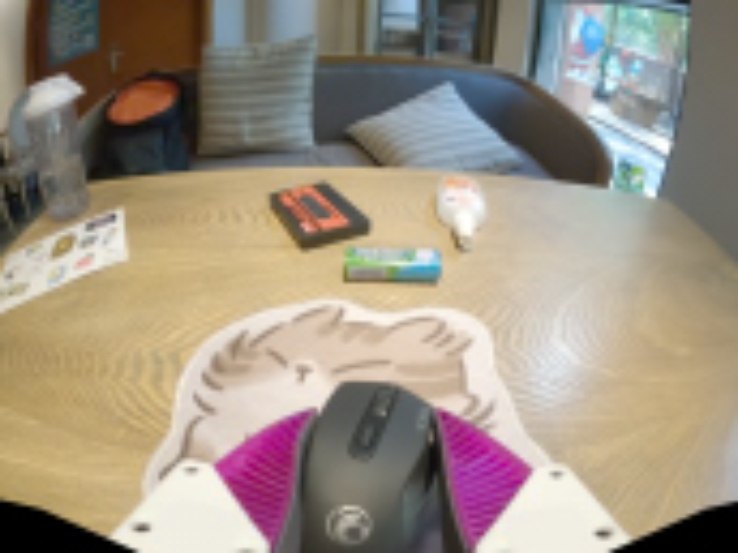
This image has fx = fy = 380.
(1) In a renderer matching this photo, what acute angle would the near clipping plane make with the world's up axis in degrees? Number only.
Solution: 37
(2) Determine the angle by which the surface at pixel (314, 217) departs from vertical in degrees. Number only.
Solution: 89
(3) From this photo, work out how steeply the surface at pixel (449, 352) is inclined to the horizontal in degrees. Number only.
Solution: 2
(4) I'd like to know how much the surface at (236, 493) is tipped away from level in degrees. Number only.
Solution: 34
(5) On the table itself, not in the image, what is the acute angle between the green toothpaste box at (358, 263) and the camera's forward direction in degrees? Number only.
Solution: 89
